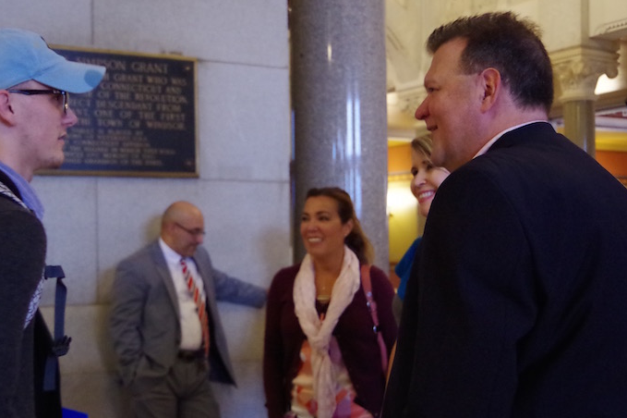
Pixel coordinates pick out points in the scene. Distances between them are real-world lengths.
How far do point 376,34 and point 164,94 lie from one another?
1.52 meters

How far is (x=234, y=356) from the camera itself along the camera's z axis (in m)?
4.43

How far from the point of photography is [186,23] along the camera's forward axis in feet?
14.2

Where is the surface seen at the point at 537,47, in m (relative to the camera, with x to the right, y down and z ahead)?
(0.46, -0.33, 1.66)

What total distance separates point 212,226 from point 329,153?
0.92m

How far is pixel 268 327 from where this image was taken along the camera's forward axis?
3670mm

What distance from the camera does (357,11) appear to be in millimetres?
4953

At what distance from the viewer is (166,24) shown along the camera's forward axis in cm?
426

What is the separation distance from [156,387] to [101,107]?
57.6 inches

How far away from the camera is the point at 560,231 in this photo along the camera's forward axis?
141cm

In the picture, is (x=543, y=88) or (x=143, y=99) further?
(x=143, y=99)

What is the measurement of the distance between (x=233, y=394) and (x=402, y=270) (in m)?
1.66

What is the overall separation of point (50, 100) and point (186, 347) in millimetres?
2545

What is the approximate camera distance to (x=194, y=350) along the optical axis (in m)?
4.14

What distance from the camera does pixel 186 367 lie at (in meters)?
4.10

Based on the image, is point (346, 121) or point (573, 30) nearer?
point (346, 121)

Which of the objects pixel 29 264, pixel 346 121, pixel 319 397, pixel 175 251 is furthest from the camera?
pixel 346 121

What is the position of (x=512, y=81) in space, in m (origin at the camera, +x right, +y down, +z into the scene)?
(0.40, -0.26, 1.63)

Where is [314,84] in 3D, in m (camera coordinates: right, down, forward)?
(0.00, -0.77, 4.91)

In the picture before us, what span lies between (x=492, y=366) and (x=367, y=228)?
3.54 m

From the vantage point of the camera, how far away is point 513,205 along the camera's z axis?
4.53 feet

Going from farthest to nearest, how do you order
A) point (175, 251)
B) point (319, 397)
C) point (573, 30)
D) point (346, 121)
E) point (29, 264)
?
point (573, 30), point (346, 121), point (175, 251), point (319, 397), point (29, 264)

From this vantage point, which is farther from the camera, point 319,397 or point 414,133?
point 414,133
